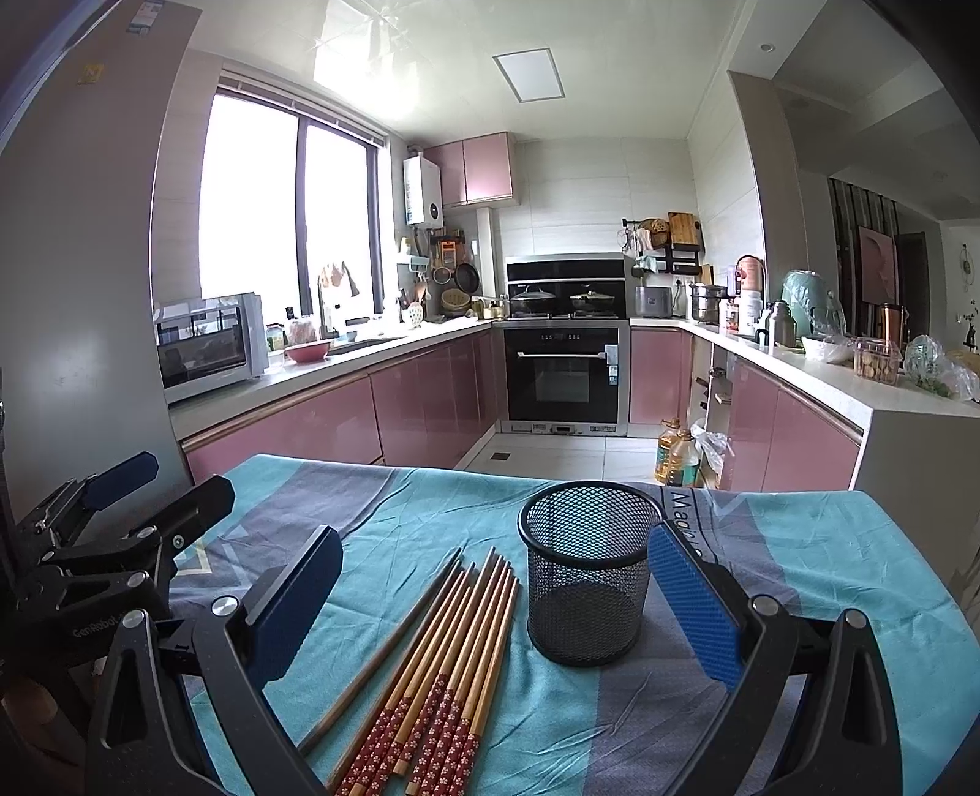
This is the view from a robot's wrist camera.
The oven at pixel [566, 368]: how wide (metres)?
approximately 0.81 metres
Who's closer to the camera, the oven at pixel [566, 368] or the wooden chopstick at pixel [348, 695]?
the wooden chopstick
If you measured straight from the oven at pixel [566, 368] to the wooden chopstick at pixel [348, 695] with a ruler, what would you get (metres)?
approximately 2.39 metres
